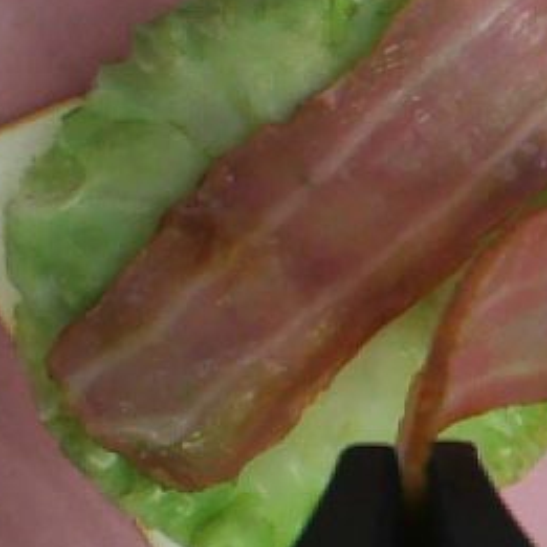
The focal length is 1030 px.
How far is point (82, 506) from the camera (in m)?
0.210
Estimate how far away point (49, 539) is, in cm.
20.7
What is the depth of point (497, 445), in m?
0.206
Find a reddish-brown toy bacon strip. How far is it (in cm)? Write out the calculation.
Pixel: (317, 229)
Edges: (279, 124), (426, 288)
Size in pixels = √((426 - 279)² + (288 - 124)²) = 220 px
Actual size ≈ 4.1 cm
Depth = focal length × actual size / size in pixels = 1030 × 4.1 / 220 = 19.2 cm
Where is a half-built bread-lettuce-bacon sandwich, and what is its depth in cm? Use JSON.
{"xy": [221, 248], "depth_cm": 18.7}
